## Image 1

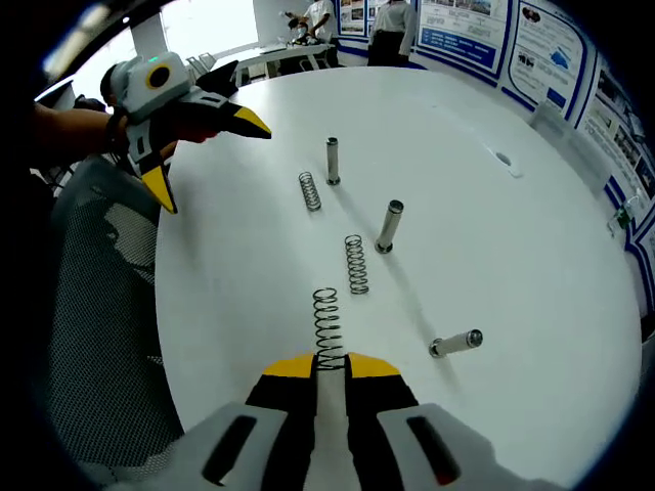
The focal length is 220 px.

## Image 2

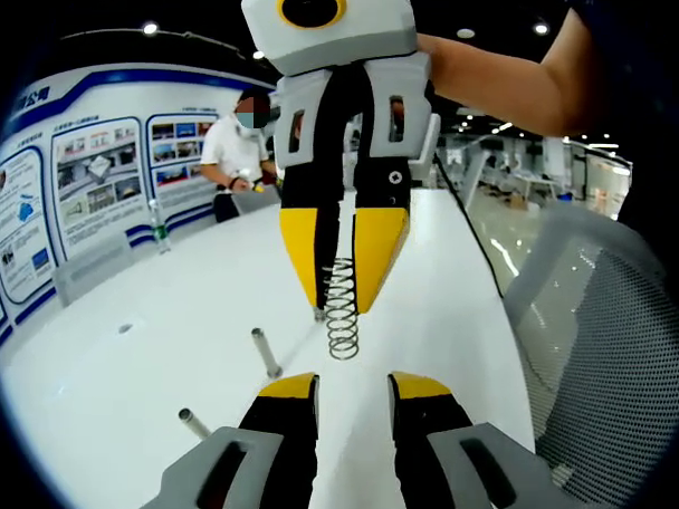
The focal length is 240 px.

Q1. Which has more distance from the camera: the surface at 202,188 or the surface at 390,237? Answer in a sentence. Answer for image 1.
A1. For the surface at 390,237 versus the surface at 202,188, the deeper object is the surface at 202,188.

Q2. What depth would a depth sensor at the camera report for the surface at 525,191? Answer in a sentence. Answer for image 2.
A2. The photo places the surface at 525,191 at a depth of 383.8 centimetres.

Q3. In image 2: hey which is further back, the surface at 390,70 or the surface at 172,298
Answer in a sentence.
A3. Of the surface at 390,70 and the surface at 172,298, the more remote from the camera is the surface at 172,298.

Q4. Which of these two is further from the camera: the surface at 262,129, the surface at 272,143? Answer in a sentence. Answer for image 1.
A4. Of the pair the surface at 262,129 and the surface at 272,143, the one farther out is the surface at 272,143.

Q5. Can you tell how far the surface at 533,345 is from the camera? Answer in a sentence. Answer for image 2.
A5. The distance from the camera to the surface at 533,345 is 19.9 centimetres.

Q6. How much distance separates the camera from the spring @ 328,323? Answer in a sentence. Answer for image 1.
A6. The spring @ 328,323 sits 16.6 centimetres from the camera.

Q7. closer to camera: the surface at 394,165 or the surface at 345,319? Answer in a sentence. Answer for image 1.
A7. From the camera's viewpoint, the closer of the surface at 394,165 and the surface at 345,319 is the surface at 345,319.

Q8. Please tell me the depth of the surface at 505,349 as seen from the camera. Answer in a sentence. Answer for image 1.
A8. Along the camera's viewing axis, the surface at 505,349 is 14.1 centimetres out.

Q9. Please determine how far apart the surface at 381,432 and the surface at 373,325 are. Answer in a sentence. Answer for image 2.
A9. The vector from the surface at 381,432 to the surface at 373,325 has a length of 14.1 centimetres.

